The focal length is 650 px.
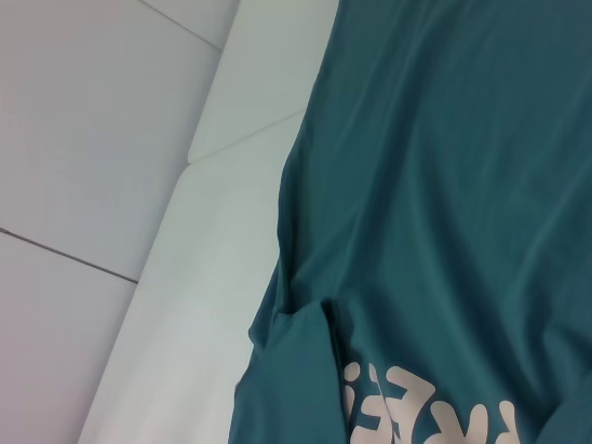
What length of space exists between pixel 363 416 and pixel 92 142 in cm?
64.9

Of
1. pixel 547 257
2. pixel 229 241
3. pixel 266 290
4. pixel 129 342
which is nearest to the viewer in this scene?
pixel 547 257

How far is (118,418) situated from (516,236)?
581mm

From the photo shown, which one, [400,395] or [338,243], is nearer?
[400,395]

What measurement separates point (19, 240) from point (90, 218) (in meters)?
0.094

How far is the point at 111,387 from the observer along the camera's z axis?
85.0 cm

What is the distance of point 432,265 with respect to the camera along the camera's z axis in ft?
1.351

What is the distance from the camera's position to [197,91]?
102.1 cm

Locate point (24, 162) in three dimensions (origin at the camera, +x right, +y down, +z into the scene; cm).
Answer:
(-36.1, -7.9, 88.0)

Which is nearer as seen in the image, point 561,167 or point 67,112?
point 561,167

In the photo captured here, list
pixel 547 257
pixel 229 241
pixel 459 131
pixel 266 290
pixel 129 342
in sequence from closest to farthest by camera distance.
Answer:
pixel 547 257 → pixel 459 131 → pixel 266 290 → pixel 229 241 → pixel 129 342

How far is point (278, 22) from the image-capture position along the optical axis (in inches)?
34.48

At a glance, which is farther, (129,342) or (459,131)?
(129,342)

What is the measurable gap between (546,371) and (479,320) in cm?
5.3

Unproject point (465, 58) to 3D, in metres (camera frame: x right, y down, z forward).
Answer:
(0.125, -0.121, 0.483)

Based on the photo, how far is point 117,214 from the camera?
36.95 inches

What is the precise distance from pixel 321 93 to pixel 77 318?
48.2cm

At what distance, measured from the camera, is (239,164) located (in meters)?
0.784

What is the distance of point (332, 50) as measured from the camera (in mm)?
676

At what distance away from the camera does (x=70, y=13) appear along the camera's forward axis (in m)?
0.929

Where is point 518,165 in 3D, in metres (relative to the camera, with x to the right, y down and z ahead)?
(0.134, -0.034, 0.394)

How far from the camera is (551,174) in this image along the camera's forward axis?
14.51 inches

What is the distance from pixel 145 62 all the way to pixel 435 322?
2.377ft
